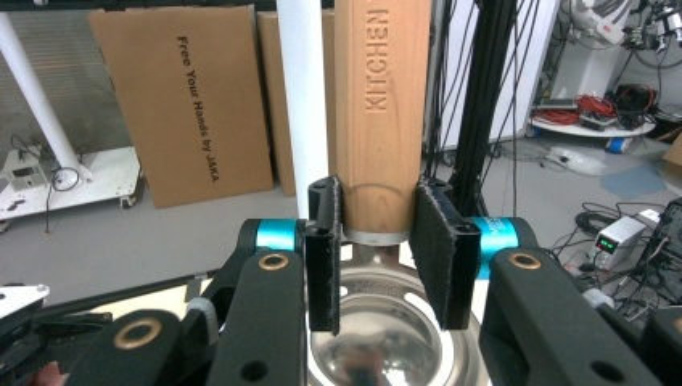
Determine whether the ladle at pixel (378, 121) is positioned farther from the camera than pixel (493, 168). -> No
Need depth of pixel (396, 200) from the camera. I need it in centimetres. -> Roughly 10.3 cm
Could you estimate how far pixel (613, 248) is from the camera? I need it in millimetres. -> Roughly 1317 mm
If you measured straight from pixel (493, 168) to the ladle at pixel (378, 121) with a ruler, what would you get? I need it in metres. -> Roughly 2.263 m
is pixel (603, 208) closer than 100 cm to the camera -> No
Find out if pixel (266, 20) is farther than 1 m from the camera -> Yes
